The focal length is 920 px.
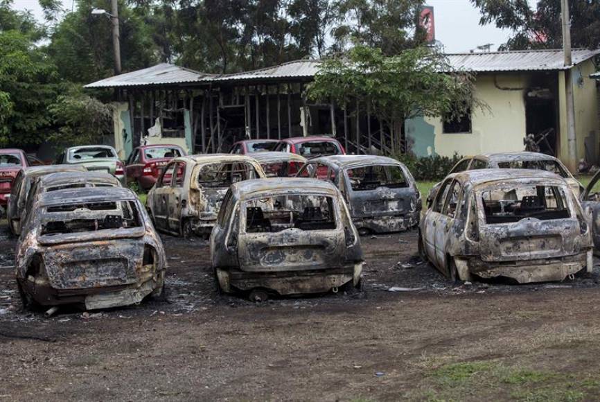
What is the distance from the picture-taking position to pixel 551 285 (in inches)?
410

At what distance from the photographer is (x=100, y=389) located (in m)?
6.69

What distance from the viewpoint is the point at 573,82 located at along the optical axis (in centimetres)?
3041

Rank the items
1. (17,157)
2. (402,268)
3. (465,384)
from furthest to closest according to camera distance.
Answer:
(17,157), (402,268), (465,384)

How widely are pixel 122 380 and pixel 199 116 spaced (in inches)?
1176

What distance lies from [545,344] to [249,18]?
4151cm

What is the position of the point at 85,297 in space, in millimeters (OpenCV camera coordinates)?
(-2278, 1027, 9766)

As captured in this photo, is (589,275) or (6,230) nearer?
(589,275)

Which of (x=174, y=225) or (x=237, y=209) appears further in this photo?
(x=174, y=225)

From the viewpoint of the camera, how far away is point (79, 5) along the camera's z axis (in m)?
46.9

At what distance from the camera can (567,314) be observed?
8.71 metres

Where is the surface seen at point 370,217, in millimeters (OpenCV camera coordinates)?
(1234, 298, 16125)

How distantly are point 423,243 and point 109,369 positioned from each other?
616cm

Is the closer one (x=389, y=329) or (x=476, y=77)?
(x=389, y=329)

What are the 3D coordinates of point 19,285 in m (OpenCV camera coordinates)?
(-3.05, 0.91, 9.97)

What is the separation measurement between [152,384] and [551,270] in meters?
5.38

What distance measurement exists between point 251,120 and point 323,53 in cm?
1414

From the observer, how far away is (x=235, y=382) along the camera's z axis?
6770mm

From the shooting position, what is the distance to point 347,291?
10523 mm

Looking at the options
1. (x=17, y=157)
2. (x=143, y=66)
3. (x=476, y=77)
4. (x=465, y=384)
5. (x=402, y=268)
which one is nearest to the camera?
(x=465, y=384)

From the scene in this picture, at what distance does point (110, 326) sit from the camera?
9.14 metres

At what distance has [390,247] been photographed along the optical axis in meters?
14.8

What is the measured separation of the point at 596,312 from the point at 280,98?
2641cm
